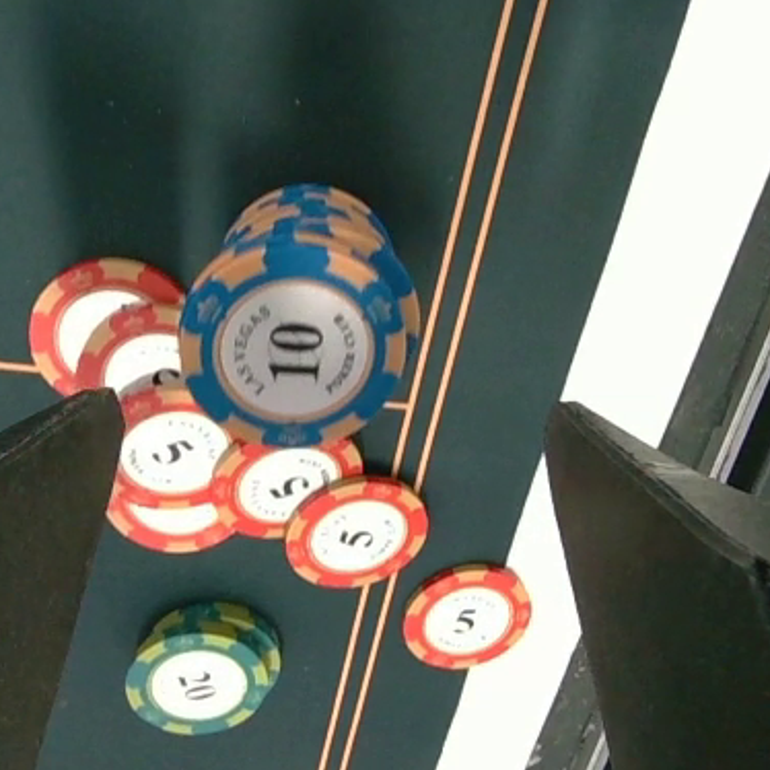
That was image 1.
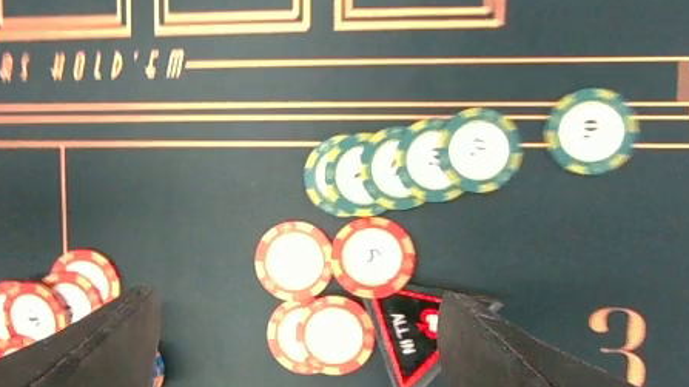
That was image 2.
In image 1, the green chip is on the left.
